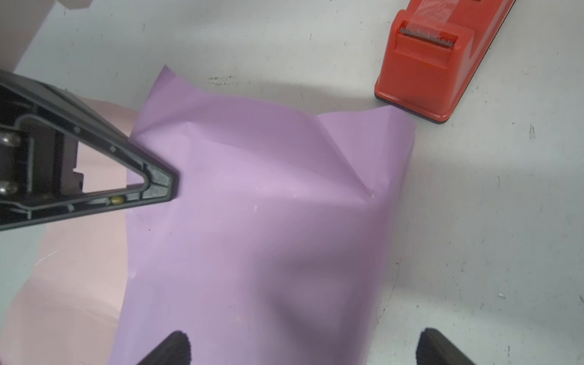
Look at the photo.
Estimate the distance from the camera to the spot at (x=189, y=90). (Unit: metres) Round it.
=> Around 0.16 m.
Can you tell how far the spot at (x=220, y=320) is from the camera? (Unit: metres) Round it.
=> Close to 0.13 m.
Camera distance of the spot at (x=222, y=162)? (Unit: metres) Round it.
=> Roughly 0.14 m.
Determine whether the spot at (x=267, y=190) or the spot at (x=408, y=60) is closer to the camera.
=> The spot at (x=267, y=190) is nearer the lens.
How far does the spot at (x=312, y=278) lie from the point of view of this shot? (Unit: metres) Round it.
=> 0.14 m.
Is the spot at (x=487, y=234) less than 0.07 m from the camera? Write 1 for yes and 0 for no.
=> 0
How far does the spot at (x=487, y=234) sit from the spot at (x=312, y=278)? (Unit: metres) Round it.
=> Estimated: 0.13 m.
